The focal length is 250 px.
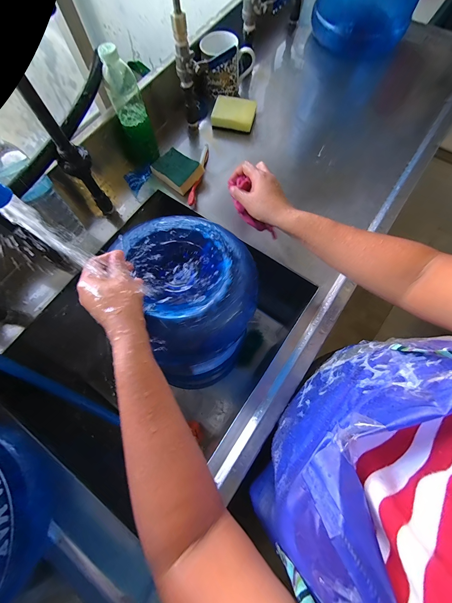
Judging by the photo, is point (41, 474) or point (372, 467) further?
point (41, 474)

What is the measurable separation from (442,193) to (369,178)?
59.37 inches

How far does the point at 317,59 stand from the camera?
713 mm

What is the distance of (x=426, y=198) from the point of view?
165.2 cm

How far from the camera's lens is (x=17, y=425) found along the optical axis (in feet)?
1.411

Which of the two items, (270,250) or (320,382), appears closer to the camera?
(320,382)

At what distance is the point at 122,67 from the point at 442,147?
195.5 centimetres

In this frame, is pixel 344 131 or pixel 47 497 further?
pixel 344 131

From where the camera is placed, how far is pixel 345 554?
0.432ft

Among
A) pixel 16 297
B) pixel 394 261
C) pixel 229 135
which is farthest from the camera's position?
pixel 229 135

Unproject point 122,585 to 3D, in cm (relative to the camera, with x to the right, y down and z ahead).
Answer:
(-15.0, 41.0, 36.5)

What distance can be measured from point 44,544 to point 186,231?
523 millimetres

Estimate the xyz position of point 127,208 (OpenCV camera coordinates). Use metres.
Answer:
(-0.223, -0.210, 0.573)

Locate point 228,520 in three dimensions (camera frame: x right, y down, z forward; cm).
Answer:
(0.3, 21.2, 24.4)

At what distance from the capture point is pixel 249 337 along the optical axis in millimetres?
804

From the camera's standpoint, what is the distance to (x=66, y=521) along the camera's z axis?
0.388 m

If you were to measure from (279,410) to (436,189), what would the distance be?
1980 millimetres

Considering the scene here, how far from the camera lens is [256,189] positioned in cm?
41.0

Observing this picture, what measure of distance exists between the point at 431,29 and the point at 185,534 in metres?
1.241

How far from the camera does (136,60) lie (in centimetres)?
58.5

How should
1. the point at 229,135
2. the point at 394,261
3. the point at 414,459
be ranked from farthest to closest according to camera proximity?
the point at 229,135
the point at 394,261
the point at 414,459

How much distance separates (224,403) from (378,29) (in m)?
1.188

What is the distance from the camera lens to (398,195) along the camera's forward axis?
55.5 cm
